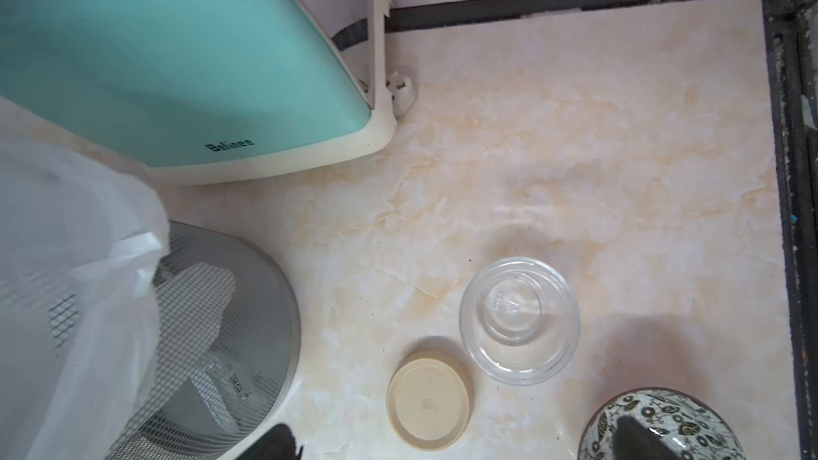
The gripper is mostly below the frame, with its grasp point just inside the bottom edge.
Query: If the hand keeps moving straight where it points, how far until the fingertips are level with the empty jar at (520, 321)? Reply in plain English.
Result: Projected onto the approach axis, the distance from the fingertips to the empty jar at (520, 321) comes to 19.8 cm.
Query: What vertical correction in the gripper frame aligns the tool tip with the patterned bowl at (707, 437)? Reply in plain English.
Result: The TCP, moving up or down in gripper coordinates to center on the patterned bowl at (707, 437), needs to go 15.3 cm down.
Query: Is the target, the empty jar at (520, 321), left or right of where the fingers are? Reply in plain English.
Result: In this image, the empty jar at (520, 321) sits on the gripper's right.
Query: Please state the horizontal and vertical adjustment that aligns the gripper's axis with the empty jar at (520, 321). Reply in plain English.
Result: In the tool frame, pointing the fingers straight at the empty jar at (520, 321) calls for a shift of 6.2 cm right and 11.1 cm down.
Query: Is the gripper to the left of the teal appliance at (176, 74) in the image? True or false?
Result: false
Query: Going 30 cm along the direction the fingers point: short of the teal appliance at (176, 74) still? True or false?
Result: false
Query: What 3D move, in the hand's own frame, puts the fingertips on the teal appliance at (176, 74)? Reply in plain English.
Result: The hand-frame displacement from the fingertips to the teal appliance at (176, 74) is 18.7 cm left, 9.0 cm up and 17.9 cm forward.
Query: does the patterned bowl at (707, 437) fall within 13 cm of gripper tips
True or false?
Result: false
